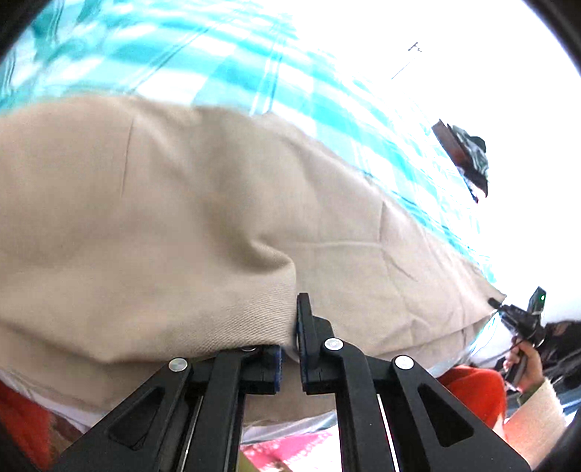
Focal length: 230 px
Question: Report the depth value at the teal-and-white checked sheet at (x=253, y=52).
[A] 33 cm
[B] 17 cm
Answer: A

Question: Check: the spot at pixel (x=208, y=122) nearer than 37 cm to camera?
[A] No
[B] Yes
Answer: B

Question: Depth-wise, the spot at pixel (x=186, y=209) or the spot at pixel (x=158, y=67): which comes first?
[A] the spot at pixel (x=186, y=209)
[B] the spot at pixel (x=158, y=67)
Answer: A

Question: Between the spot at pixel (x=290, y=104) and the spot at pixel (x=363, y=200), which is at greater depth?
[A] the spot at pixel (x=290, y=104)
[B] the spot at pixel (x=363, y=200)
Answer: A

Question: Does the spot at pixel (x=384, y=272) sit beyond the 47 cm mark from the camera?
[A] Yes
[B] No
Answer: B

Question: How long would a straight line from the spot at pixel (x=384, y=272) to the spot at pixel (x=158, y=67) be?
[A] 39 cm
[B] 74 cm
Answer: A

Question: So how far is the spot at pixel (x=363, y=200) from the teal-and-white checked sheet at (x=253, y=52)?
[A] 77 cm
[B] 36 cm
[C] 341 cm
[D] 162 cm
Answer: B

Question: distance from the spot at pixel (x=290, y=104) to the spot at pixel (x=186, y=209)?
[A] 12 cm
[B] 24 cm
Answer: B

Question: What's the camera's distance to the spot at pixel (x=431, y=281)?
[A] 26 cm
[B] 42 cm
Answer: A

